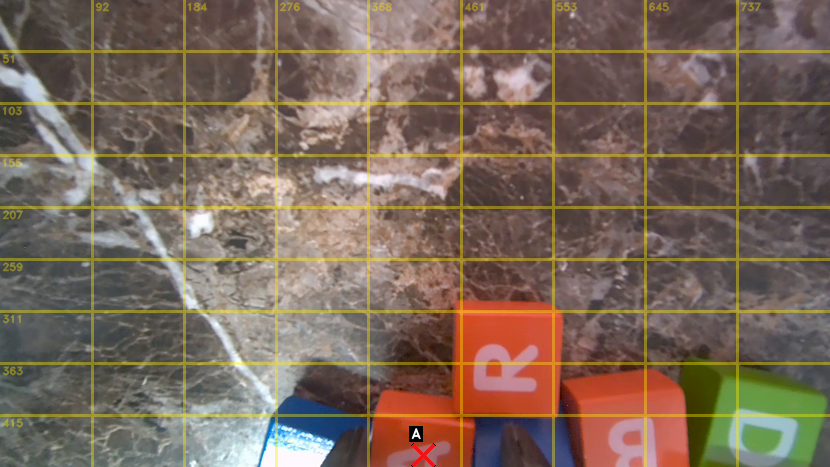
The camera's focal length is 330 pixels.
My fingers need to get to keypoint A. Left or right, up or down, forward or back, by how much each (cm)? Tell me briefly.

0.2cm left, 0.2cm down and 0.1cm back, gripper frame.

